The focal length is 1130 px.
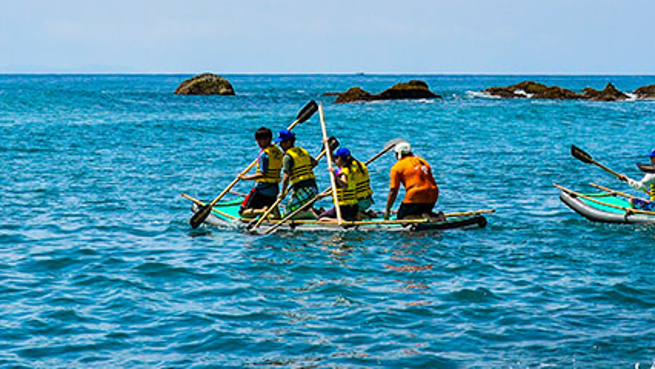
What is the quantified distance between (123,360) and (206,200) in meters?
16.6

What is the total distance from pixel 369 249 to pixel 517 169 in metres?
17.6

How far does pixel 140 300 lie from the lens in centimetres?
1515

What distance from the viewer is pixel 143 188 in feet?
99.4

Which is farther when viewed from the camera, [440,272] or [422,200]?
[422,200]

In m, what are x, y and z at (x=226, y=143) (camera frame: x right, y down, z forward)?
(-4.50, -1.82, 50.57)

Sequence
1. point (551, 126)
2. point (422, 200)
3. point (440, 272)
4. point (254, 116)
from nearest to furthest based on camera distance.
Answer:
1. point (440, 272)
2. point (422, 200)
3. point (551, 126)
4. point (254, 116)

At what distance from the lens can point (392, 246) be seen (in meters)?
19.7

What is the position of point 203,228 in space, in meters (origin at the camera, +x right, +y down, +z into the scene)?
(-2.44, 0.87, 22.22)

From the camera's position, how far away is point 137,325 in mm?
13666

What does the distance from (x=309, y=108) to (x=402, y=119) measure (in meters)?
42.3

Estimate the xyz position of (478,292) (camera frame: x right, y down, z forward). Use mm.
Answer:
(2080, 1489, 15427)

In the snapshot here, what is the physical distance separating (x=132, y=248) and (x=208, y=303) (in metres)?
4.94

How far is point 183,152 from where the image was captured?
44.3 metres

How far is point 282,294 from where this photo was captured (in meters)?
15.8

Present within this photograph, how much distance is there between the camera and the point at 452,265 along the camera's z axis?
58.0 feet

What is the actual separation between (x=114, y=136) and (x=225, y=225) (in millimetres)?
32430

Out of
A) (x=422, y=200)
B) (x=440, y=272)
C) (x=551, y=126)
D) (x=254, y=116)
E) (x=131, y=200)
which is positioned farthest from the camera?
(x=254, y=116)

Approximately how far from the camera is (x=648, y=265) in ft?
59.3

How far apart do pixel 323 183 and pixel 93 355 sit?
1435cm

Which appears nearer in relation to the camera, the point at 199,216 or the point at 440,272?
the point at 440,272

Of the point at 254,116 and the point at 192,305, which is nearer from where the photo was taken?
the point at 192,305

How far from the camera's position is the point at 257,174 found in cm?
2220
